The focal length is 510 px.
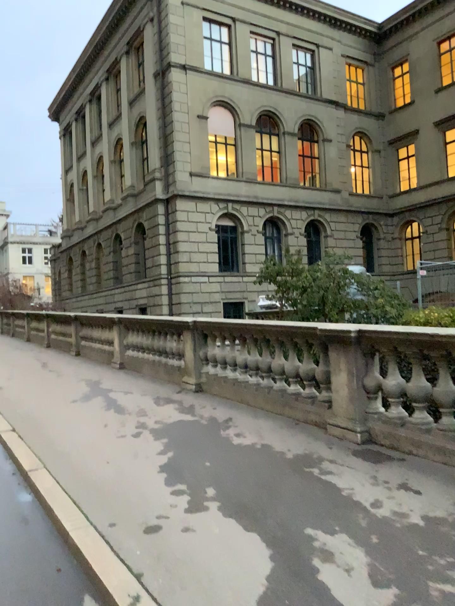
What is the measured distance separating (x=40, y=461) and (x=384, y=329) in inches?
129

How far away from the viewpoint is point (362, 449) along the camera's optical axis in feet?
14.3

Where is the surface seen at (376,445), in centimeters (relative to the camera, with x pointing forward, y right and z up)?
(441, 131, -130)

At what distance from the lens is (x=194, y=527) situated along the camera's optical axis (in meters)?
3.10

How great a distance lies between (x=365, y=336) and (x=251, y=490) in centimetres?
179

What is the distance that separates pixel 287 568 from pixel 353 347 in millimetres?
2462

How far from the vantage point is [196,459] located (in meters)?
4.30

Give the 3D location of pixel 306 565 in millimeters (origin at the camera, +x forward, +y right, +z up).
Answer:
(2627, 412, -1402)

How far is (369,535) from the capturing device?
9.52 feet

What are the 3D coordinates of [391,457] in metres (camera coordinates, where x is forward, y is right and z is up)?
(4.14, 1.35, -1.32)

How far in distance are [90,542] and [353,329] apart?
2.82 metres

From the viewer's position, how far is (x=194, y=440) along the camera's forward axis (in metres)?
4.82

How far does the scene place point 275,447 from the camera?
4.52m

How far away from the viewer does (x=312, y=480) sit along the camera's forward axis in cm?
373

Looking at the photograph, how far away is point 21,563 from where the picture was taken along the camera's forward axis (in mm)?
2922

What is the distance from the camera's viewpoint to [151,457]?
174 inches
